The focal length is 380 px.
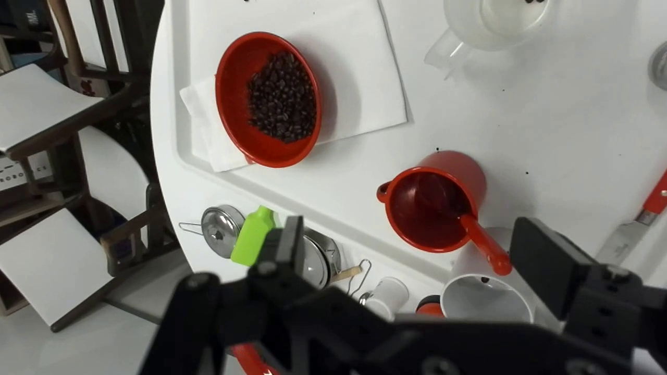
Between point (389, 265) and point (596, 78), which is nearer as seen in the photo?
point (596, 78)

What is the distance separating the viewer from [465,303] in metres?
0.40

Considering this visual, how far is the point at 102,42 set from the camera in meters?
1.08

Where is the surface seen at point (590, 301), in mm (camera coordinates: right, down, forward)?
(63, 28, 94)

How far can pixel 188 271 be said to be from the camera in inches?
63.68

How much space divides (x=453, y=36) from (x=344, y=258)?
0.33 metres

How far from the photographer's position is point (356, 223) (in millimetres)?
523

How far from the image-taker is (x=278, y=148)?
50.4 cm

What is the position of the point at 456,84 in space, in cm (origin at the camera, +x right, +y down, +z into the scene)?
(12.6, -10.6, 39.1)

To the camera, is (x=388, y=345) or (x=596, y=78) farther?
(x=596, y=78)

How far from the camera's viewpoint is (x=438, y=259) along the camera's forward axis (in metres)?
0.48

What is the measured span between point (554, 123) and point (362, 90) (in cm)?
20.0

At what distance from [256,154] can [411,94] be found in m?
0.21

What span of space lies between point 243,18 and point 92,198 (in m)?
1.47

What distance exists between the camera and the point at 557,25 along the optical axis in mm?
332

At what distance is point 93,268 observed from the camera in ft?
4.76

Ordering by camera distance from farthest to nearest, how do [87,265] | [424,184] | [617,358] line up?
[87,265] > [424,184] > [617,358]

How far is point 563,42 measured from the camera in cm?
33.4

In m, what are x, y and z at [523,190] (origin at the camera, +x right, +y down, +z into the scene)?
(0.196, 0.003, 0.394)

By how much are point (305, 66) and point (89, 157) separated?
1.38 meters

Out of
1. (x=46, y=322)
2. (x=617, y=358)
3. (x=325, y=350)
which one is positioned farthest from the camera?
(x=46, y=322)

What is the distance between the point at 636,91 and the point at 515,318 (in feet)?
0.77

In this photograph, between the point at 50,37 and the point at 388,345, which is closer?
the point at 388,345
